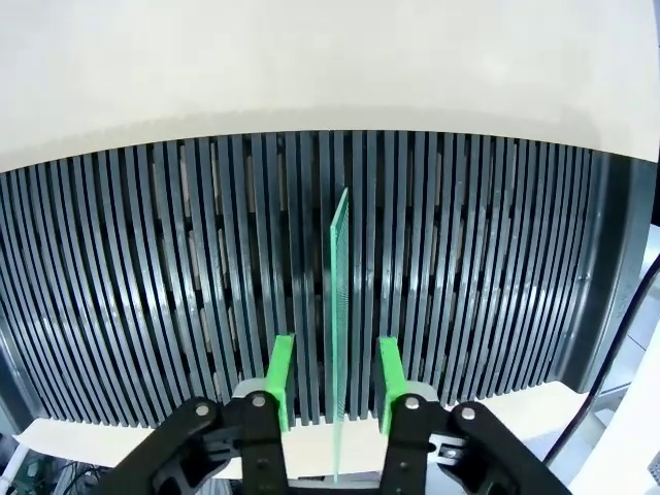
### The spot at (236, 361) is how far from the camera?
roughly 20.4 cm

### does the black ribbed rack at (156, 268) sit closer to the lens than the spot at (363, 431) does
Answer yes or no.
yes

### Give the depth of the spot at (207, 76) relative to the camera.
roughly 16.9 cm

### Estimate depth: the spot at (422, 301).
roughly 20.4 cm

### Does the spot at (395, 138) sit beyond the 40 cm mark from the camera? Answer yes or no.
no

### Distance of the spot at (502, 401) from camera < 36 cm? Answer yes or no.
yes

